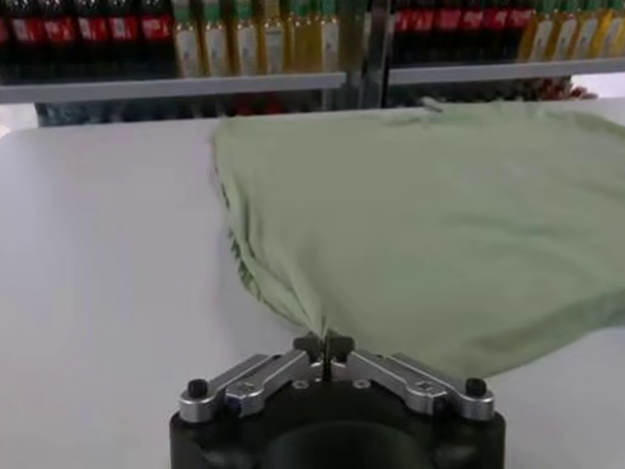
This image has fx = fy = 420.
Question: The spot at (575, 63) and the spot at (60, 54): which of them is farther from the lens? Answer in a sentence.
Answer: It's the spot at (575, 63).

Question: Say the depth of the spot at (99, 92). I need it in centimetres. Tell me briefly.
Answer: About 100.2 cm.

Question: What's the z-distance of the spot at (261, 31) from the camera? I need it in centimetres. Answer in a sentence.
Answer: The depth is 103.8 cm.

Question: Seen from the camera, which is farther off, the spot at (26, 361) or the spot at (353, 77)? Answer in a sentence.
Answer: I think the spot at (353, 77).

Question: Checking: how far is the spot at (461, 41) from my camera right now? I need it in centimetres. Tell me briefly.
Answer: About 116.3 cm.

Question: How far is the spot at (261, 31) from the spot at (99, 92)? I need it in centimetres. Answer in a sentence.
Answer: I get 42.3 cm.

